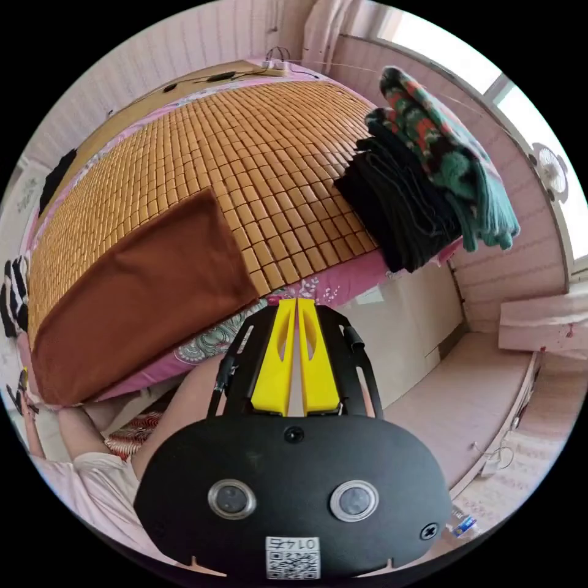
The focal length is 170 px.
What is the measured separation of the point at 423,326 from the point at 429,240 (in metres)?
1.00

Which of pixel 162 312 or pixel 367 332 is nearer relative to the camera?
pixel 162 312

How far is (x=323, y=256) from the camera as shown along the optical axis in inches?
11.36

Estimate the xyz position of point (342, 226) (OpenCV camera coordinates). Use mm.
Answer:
(88, -139, 297)

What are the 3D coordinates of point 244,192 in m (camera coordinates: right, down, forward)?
(-0.098, -0.209, 0.287)

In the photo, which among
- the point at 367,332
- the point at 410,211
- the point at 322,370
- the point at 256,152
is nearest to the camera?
the point at 322,370

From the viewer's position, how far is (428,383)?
877 millimetres

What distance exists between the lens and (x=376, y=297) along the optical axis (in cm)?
94.0

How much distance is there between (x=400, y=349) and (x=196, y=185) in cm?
121.6

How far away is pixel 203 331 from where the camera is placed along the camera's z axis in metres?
0.26

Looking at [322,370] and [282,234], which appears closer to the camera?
[322,370]

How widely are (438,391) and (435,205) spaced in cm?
114.7

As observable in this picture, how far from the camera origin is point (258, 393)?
0.204ft

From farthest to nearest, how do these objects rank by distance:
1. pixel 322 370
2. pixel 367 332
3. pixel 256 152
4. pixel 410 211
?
pixel 367 332, pixel 256 152, pixel 410 211, pixel 322 370

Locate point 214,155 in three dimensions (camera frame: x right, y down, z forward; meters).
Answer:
(-0.192, -0.342, 0.293)

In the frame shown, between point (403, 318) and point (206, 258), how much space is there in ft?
3.60

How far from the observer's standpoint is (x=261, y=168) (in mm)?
297

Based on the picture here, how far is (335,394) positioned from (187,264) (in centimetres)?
29.2

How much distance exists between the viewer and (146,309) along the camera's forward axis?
239 mm

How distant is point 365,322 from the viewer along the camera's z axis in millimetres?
917

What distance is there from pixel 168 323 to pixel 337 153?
20.30 inches

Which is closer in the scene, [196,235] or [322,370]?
[322,370]

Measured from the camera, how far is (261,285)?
0.900ft
